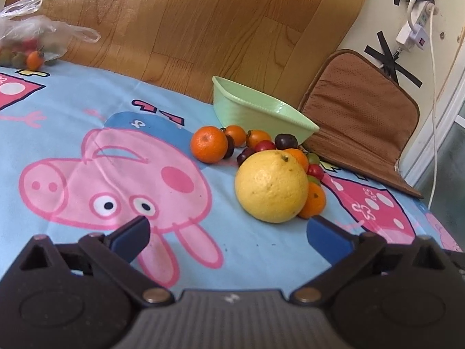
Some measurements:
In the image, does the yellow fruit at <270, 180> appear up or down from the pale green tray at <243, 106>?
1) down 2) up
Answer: 1
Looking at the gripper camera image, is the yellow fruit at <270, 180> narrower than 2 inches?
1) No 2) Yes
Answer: 1
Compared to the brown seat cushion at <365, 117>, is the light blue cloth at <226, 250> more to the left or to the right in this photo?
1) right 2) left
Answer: 2
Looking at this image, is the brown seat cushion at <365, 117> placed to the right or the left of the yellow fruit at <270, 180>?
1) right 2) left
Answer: 1
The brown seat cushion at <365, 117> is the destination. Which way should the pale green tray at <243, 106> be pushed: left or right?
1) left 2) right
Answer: 2
